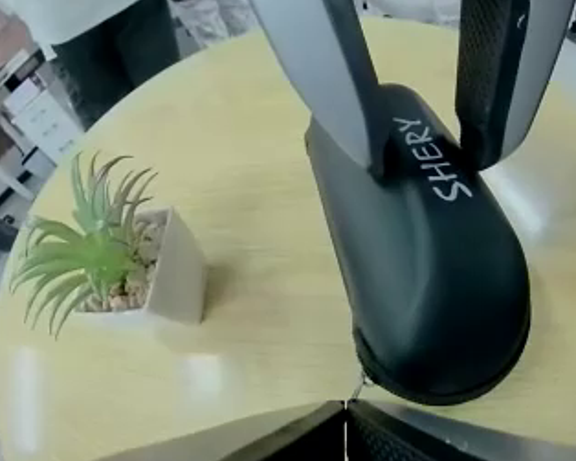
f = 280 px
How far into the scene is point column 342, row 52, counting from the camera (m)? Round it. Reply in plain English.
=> By my estimate, point column 342, row 52 is 0.07 m from the camera.
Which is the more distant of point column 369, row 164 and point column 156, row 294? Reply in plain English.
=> Looking at point column 369, row 164 and point column 156, row 294, the one further back is point column 156, row 294.
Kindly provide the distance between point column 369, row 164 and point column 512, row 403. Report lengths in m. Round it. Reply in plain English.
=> The straight-line distance between point column 369, row 164 and point column 512, row 403 is 0.12 m.
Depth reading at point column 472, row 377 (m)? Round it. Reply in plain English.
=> The photo places point column 472, row 377 at a depth of 0.07 m.
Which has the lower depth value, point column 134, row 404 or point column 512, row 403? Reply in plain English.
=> Comparing how far point column 134, row 404 and point column 512, row 403 are from the camera, the nearer is point column 512, row 403.
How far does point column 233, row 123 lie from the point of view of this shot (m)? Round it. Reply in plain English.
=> The distance between the lens and point column 233, row 123 is 0.25 m.
